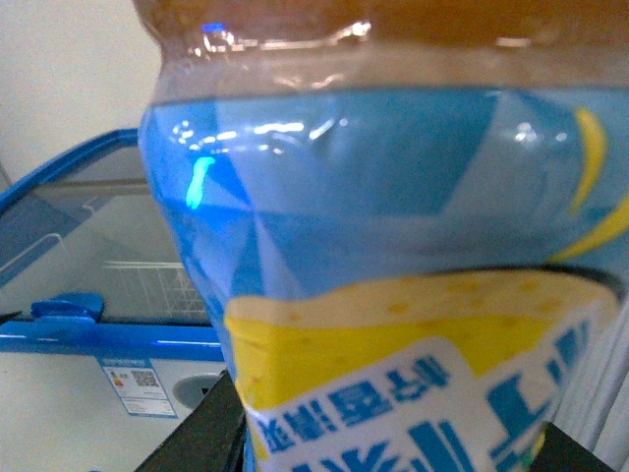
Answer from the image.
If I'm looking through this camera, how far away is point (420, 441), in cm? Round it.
Point (420, 441) sits about 7 cm away.
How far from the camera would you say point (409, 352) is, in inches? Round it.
The camera is 3 in from point (409, 352).
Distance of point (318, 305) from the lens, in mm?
83 mm or so.
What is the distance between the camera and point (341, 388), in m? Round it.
Estimated at 0.07 m.
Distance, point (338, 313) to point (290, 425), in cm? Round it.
Close to 2 cm.
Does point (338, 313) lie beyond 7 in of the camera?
No
